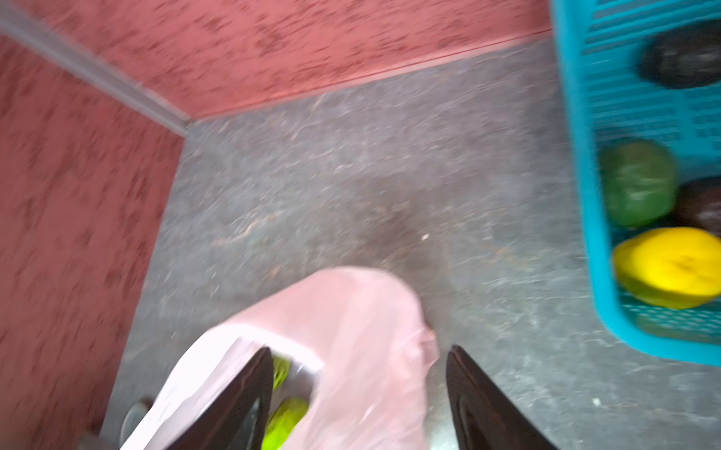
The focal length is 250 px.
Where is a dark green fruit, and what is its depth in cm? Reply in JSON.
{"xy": [637, 183], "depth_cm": 23.0}
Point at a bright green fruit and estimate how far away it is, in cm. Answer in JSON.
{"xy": [286, 418], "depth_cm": 32.1}
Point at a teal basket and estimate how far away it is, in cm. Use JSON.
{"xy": [577, 116], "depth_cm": 22.7}
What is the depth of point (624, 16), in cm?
28.3
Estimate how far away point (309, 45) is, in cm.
45.6
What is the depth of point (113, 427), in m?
0.521
